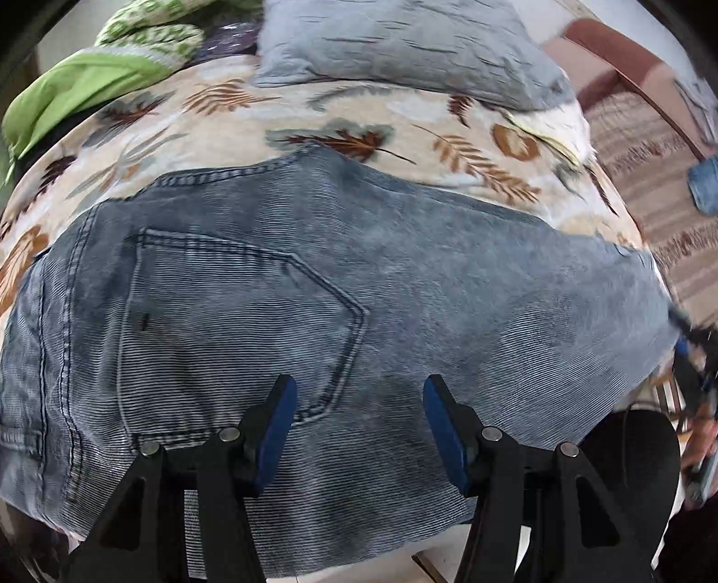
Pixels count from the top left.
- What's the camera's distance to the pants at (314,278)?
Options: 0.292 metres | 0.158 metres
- 0.158 metres
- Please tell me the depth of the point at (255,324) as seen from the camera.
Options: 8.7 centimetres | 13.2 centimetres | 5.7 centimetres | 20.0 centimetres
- 13.2 centimetres
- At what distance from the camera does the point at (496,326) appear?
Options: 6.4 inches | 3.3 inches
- 6.4 inches
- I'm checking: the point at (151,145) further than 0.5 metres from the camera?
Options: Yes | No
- No
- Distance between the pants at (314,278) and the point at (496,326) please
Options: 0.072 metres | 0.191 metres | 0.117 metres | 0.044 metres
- 0.117 metres
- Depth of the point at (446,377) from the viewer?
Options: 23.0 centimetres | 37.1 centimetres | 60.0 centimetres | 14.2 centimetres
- 14.2 centimetres
